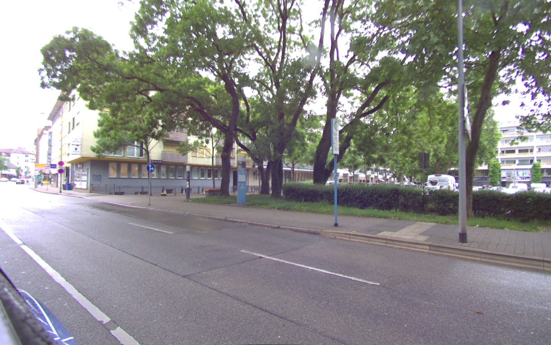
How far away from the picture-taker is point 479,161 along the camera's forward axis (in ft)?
175

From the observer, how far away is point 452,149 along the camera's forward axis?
165 feet

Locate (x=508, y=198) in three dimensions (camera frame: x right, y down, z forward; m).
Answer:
(8.95, 0.97, 10.79)

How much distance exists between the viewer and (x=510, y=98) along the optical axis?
15.8 m

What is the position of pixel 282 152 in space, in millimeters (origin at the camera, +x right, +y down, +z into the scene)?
(773, -1241, 19576)

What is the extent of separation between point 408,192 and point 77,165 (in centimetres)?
4152

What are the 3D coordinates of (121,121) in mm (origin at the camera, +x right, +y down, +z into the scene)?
(-11758, -3816, 22438)

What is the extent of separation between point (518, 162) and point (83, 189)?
335 feet

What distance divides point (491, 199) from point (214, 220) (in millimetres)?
11057

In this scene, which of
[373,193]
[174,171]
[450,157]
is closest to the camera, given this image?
[373,193]

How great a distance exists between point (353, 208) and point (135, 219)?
9.48 meters

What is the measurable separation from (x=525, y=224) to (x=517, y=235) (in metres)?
3.21

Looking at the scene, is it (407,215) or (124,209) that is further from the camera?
(124,209)

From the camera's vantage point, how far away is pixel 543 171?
76204 mm

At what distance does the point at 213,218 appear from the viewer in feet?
40.0

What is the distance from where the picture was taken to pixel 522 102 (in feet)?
41.9

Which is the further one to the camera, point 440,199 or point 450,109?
point 450,109

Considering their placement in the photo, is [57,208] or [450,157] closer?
[57,208]

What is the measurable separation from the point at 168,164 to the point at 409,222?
3419 cm

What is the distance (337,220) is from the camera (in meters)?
10.6

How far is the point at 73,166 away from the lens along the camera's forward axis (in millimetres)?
42633

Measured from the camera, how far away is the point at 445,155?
51.5 m

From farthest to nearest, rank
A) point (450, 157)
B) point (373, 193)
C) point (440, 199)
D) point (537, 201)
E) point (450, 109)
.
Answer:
point (450, 157) → point (450, 109) → point (373, 193) → point (440, 199) → point (537, 201)
